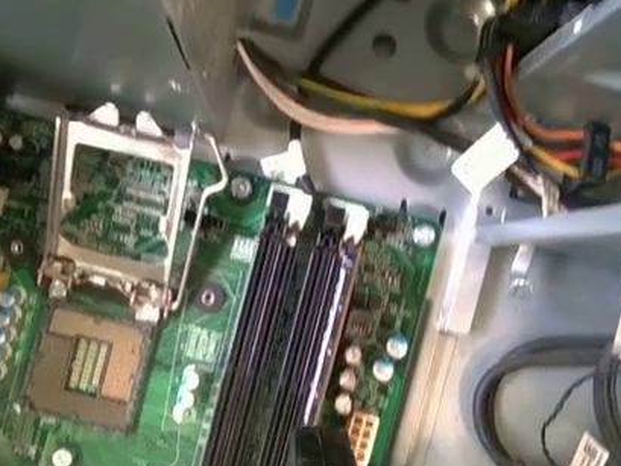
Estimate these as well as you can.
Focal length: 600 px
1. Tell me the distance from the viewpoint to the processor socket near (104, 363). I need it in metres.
Roughly 0.221m
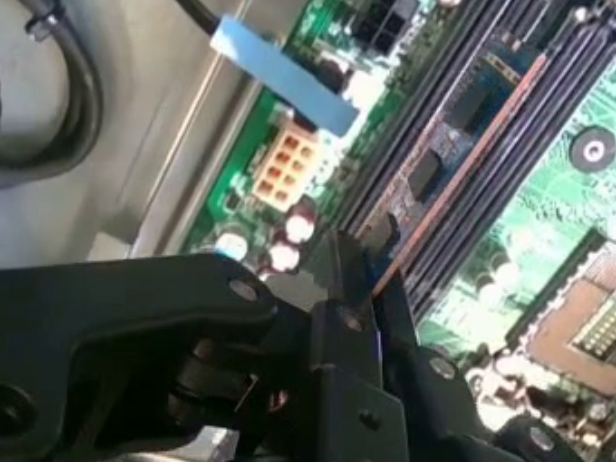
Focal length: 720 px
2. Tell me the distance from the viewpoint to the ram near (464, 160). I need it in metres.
Roughly 0.173m
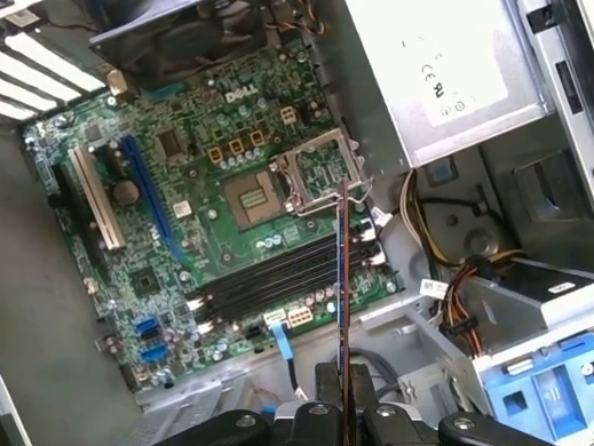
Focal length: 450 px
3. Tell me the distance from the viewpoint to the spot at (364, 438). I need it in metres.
Roughly 0.109m
